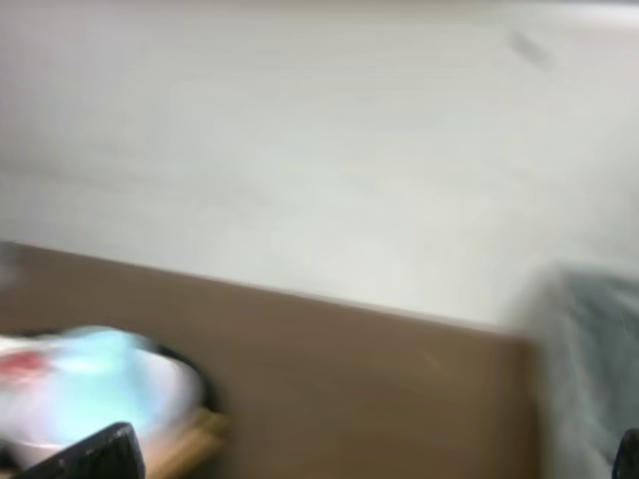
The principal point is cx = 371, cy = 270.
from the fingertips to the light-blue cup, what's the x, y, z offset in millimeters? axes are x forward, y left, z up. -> (260, 196, -55)
